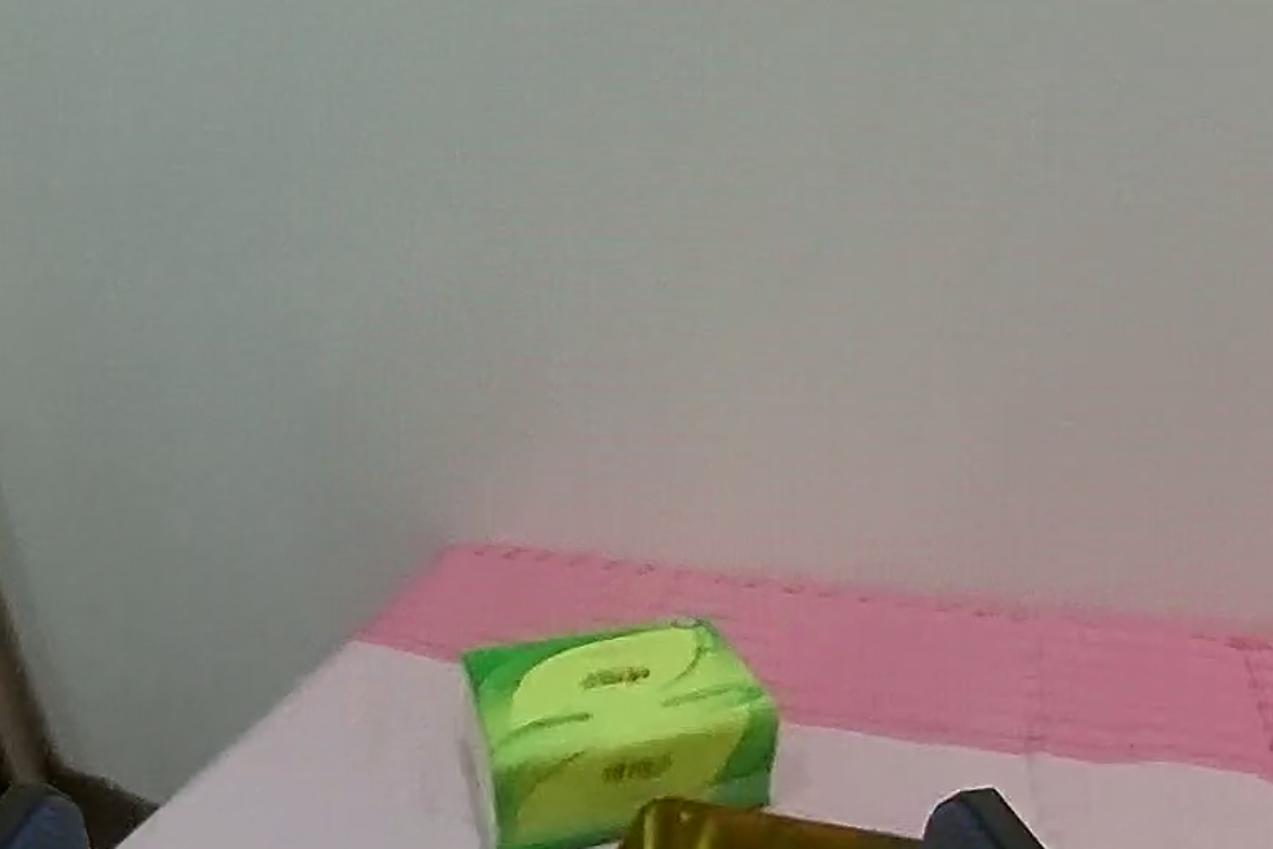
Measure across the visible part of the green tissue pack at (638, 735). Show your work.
True span ≈ 13.7 cm
Endpoints: (477, 758), (776, 717)
Span in pixels = √((776 − 477)² + (758 − 717)²) = 302 px
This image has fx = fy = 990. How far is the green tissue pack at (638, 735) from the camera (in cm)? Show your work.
Distance = focal length × true span / span in pixels = 990 × 13.7 / 302 = 44.9 cm
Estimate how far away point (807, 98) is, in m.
0.525
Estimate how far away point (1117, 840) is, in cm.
38.8
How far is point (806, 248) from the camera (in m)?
0.562
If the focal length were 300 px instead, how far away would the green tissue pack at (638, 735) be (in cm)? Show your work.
Distance = focal length × true span / span in pixels = 300 × 13.7 / 302 = 13.6 cm
